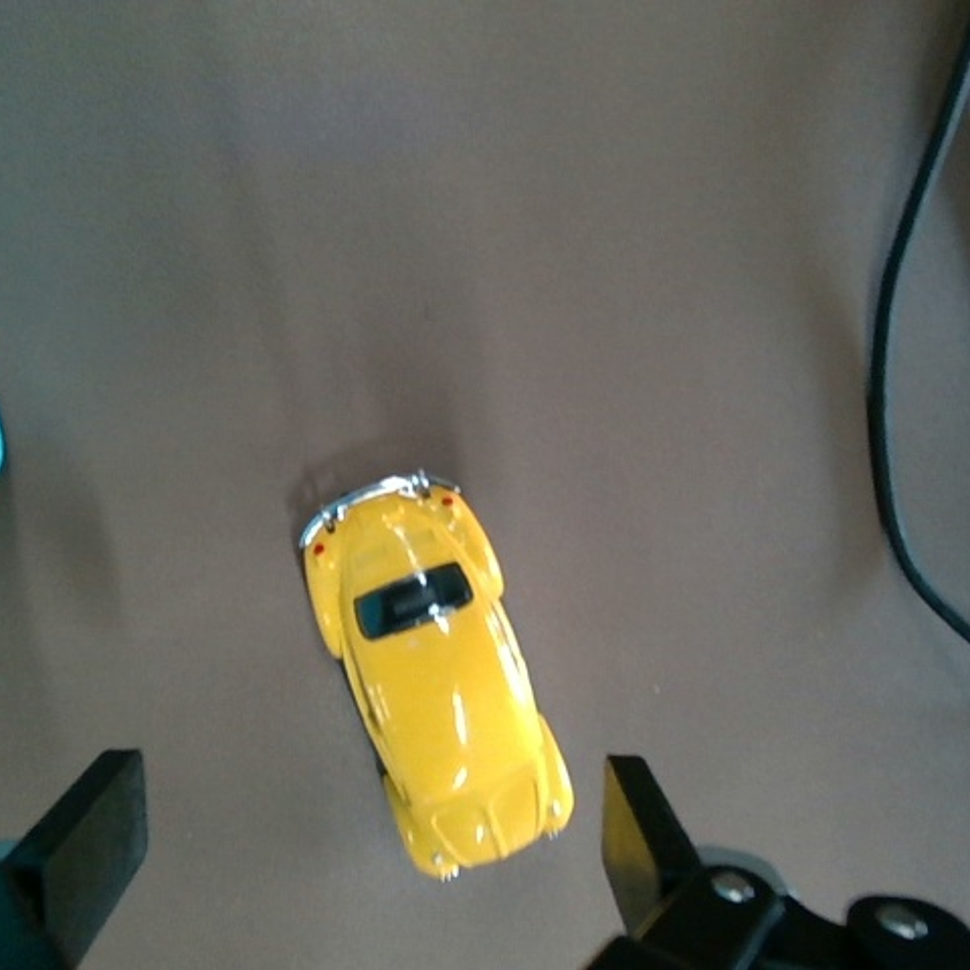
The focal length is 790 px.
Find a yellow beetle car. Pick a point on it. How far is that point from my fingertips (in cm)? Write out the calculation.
Where the fingertips would meet: pixel (381, 773), depth ≈ 16.4 cm
Yellow beetle car: pixel (399, 560), depth ≈ 17.9 cm
Forward = object depth − fingertip depth = 17.9 − 16.4 = 1.5 cm
Right of the fingertips ≈ 0.3 cm
Down from the fingertips ≈ -4.3 cm
Distance = √(forward² + right² + down²) = √(1.5² + 0.3² + (-4.3)²) = 4.6 cm
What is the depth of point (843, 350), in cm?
21.5
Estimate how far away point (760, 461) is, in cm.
21.8
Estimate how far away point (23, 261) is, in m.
0.17
